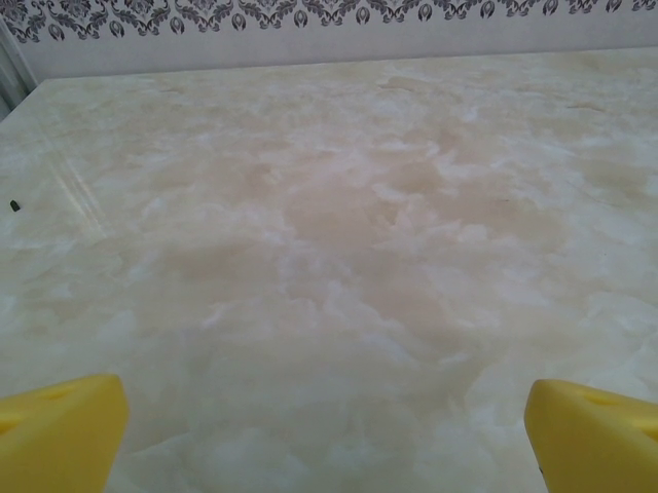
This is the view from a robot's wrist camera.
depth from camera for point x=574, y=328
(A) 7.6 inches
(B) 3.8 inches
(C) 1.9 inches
(A)
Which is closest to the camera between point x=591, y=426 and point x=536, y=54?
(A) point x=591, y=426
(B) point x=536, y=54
(A)
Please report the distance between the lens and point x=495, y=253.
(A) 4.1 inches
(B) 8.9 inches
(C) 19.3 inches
(B)
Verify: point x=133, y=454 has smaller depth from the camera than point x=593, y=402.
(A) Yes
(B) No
(B)
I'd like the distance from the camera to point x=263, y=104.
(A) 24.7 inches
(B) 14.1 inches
(B)
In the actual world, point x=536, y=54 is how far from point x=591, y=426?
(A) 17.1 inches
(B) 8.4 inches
(A)
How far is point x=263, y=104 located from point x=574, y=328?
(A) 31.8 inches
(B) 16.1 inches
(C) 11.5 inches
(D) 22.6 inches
(C)
